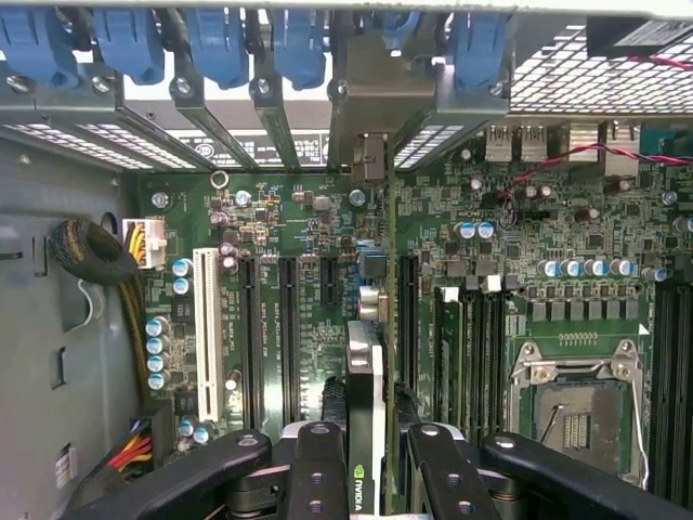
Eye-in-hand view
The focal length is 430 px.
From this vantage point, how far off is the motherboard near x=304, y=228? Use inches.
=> It's roughly 8.7 inches from the lens.
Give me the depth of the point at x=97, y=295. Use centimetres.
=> I'd estimate 18.0 centimetres.
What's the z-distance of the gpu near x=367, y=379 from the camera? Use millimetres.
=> It's about 135 millimetres away.
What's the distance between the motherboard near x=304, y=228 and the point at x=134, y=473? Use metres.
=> I get 0.139 metres.
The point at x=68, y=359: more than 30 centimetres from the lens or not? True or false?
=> false
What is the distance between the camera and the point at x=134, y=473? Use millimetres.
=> It's about 191 millimetres away.
